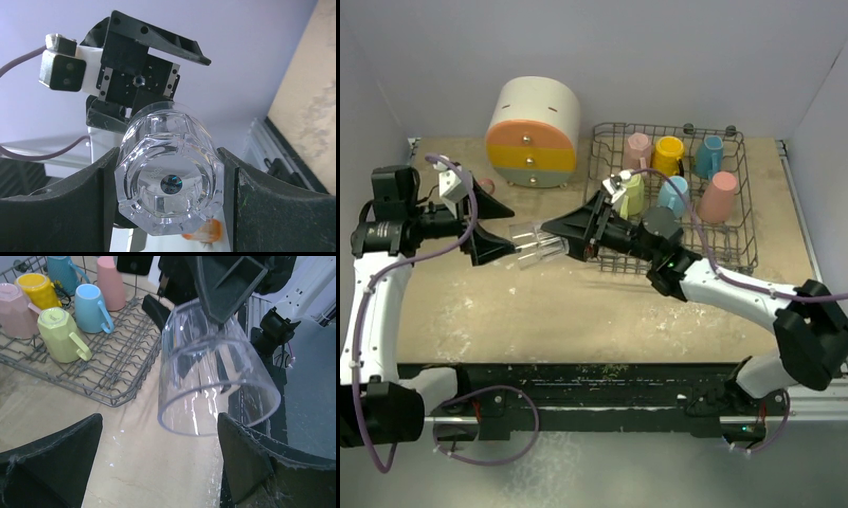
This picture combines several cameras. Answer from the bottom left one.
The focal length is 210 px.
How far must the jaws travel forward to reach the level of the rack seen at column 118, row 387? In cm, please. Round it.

25 centimeters.

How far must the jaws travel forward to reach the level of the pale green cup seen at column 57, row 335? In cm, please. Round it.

28 centimeters.

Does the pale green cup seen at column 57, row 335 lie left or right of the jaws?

Left.

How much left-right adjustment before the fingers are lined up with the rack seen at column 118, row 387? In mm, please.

Left: 117 millimeters.

